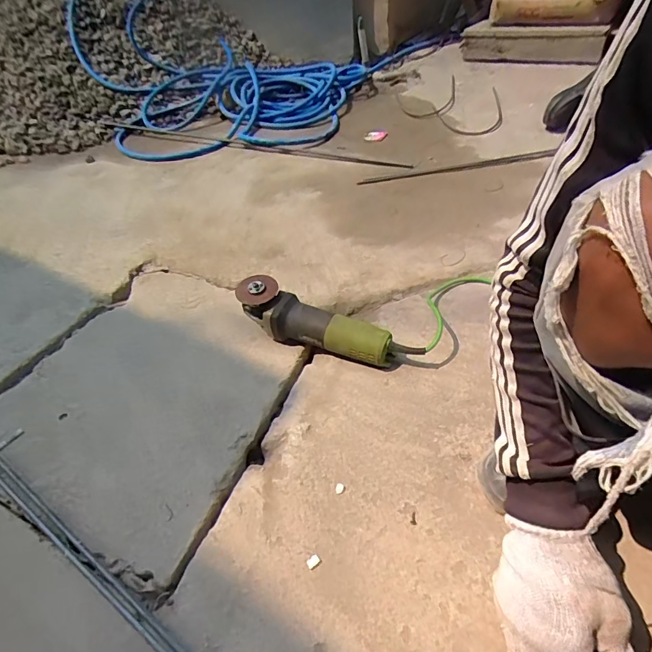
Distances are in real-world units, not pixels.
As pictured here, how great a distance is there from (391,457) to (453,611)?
19.2 centimetres

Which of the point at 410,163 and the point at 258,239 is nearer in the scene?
the point at 258,239

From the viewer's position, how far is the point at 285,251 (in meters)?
1.033

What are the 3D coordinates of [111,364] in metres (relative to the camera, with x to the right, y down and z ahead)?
(-0.409, 0.073, 0.801)

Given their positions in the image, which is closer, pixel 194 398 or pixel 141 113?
pixel 194 398

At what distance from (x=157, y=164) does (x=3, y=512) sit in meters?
1.268

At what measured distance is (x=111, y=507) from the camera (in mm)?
594

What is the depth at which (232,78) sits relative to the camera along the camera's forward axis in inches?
77.88

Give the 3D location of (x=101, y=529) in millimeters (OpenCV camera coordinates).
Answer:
(-306, 277, 573)

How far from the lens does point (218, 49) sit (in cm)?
202.5

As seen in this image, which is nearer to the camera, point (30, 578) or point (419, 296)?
point (30, 578)

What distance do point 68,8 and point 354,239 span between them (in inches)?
52.30

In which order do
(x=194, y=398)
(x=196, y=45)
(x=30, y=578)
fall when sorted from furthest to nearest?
(x=196, y=45)
(x=194, y=398)
(x=30, y=578)

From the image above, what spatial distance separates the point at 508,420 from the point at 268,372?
1.447 ft

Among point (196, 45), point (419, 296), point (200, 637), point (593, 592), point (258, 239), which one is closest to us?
point (593, 592)

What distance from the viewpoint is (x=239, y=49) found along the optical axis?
2198mm

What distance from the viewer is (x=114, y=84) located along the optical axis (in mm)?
1852

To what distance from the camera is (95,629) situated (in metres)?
0.475

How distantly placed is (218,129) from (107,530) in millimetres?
1628

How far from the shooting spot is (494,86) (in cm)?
159.6

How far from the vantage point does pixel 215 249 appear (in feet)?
3.490

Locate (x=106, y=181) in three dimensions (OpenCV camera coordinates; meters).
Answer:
(-0.729, -0.479, 1.391)

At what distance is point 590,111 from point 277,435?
1.782 feet
